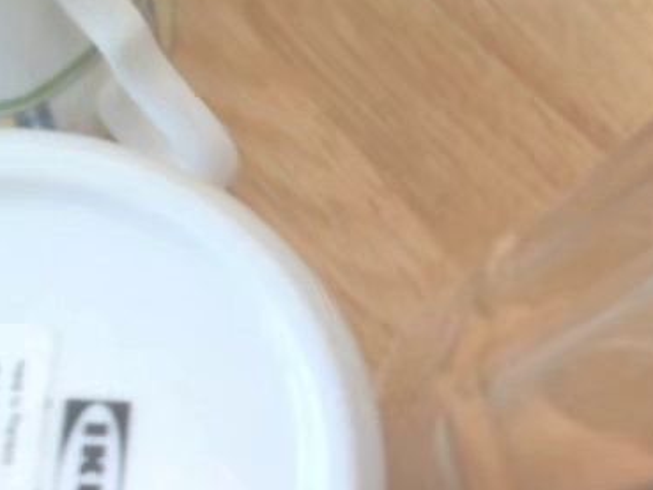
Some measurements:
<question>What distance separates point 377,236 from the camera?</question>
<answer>21.6 cm, roughly.</answer>
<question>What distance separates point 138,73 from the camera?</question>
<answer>17.7 cm, roughly.</answer>
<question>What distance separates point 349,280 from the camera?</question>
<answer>21.2 cm, roughly.</answer>
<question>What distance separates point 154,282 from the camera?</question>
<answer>12.6 cm, roughly.</answer>
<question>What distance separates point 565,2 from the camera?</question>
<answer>24.2 cm, roughly.</answer>
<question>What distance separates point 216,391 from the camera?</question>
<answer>12.2 cm, roughly.</answer>
